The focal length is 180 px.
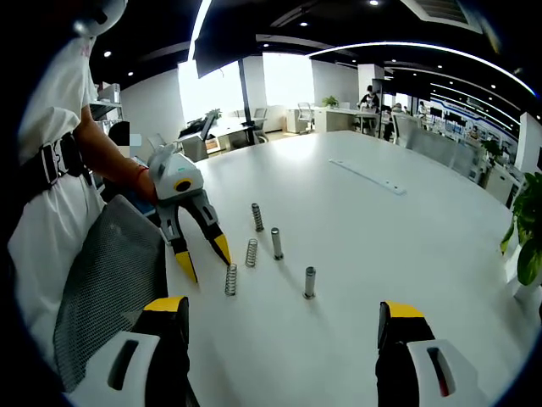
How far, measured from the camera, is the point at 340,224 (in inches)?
13.44

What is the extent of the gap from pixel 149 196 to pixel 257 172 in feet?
1.26

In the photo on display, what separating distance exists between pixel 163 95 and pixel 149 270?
14.371 feet

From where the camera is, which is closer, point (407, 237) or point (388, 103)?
point (407, 237)

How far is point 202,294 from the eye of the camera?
0.774 feet

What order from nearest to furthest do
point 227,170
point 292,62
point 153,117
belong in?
1. point 227,170
2. point 153,117
3. point 292,62

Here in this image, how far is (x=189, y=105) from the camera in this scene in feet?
10.24

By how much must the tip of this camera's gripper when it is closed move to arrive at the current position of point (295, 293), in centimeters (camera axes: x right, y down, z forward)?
(2.0, 4.4, 10.7)

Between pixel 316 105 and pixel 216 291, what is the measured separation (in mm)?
5459

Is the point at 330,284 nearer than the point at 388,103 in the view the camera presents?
Yes

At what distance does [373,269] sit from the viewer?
247 mm

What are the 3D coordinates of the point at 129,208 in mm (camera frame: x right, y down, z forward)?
(-324, -19, 290)

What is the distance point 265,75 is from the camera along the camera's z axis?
11.449 ft

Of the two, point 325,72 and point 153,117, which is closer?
point 153,117

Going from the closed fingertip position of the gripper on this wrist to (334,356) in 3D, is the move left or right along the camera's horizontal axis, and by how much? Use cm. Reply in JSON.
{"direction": "right", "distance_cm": 6.0}

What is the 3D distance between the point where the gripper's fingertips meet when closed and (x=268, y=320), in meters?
0.11

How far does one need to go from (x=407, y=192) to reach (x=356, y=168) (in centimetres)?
19.9

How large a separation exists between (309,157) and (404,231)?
1.534 ft

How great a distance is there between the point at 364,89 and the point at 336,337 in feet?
20.63

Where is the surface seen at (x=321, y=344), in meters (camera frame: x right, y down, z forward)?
(0.050, 0.151, 0.170)

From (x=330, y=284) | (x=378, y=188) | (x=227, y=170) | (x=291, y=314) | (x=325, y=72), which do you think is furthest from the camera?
(x=325, y=72)

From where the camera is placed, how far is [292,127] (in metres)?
4.31

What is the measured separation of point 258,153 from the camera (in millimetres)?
754

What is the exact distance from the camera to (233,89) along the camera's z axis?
3.32 metres

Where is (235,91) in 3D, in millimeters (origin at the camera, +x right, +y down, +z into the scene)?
(-1022, -2912, 3366)

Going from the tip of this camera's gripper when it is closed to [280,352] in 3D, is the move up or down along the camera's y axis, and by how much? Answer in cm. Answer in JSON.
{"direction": "down", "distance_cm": 9.6}

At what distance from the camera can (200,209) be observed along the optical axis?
0.27 meters
